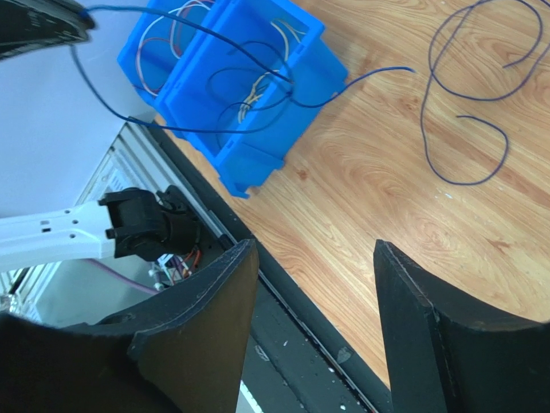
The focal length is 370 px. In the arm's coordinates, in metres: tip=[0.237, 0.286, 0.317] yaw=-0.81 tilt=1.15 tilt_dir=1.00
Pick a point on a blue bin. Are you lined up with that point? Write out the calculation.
Blue bin: pixel (244, 155)
Going straight down, the gripper lands at: (443, 270)
Gap right in the image ≈ -0.220 m
Gap up in the image ≈ 0.146 m
Image right, in the arm's axes = (cos(yaw), sin(yaw)) = (cos(-0.81), sin(-0.81)) = (0.689, -0.724)
Image up, in the arm's axes = (-sin(yaw), cos(yaw)) = (0.724, 0.689)
Move = gap right × image right + gap up × image up = -0.220 × (0.689, -0.724) + 0.146 × (0.724, 0.689) = (-0.046, 0.260) m
New position = tip + move = (0.237, 0.286) + (-0.046, 0.260) = (0.191, 0.546) m
Length of the move = √((-0.046)² + 0.260²) = 0.264 m
Lined up (within 0.02 m)? 0.264 ≥ 0.02, so no
